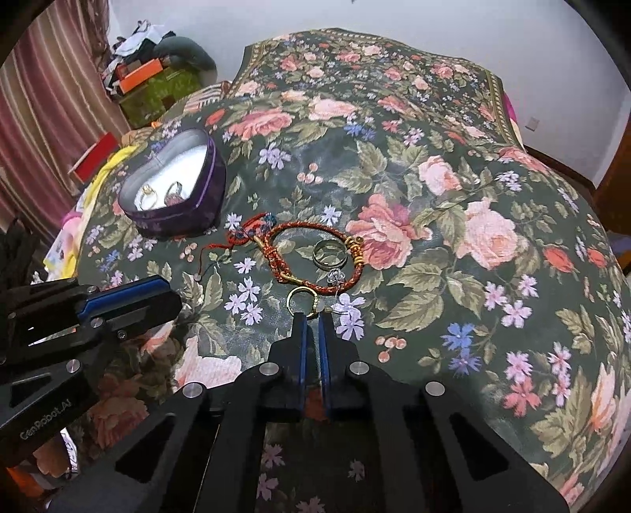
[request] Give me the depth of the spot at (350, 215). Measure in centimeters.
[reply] 16.4 centimeters
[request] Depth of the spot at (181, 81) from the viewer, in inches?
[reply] 43.8 inches
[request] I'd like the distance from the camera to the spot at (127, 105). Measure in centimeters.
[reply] 103.7 centimeters
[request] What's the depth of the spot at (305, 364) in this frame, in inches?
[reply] 3.4 inches
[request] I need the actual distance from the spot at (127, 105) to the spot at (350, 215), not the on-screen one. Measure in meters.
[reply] 1.815 meters
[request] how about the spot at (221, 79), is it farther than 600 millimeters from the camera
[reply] Yes
